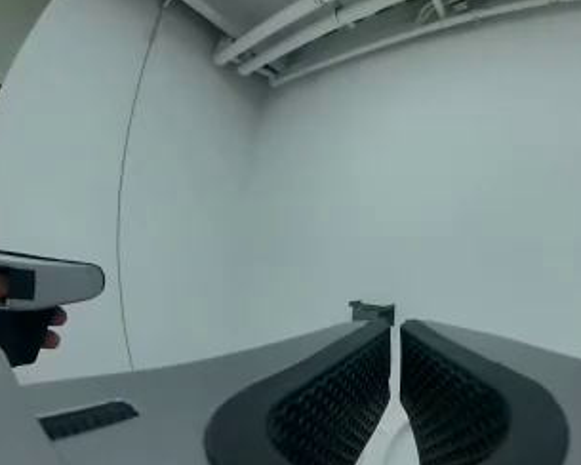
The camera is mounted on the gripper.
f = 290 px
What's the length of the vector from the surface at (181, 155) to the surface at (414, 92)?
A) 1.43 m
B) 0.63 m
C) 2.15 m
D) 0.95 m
A) 1.43 m
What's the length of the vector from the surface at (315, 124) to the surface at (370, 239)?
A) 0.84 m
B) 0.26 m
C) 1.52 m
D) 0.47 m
A) 0.84 m
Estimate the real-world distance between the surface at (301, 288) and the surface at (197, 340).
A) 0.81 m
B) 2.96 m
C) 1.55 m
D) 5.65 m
A) 0.81 m
